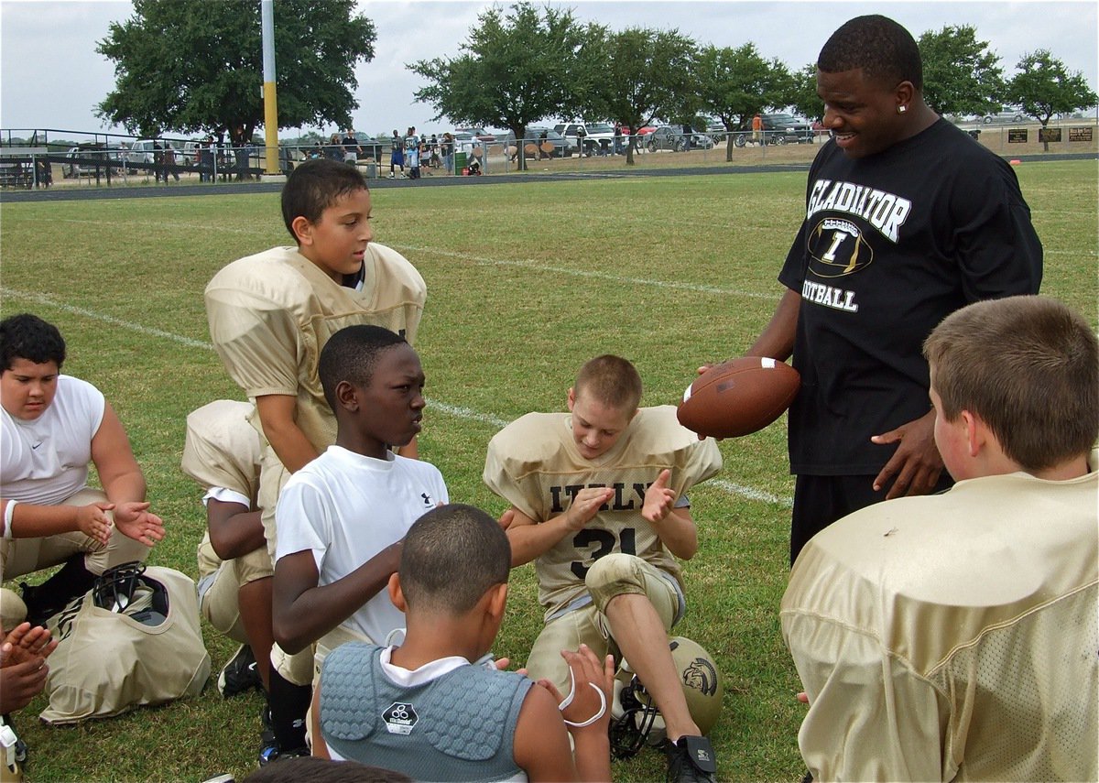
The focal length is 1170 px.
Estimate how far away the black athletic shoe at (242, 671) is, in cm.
378.7
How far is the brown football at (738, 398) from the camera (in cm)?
344.1
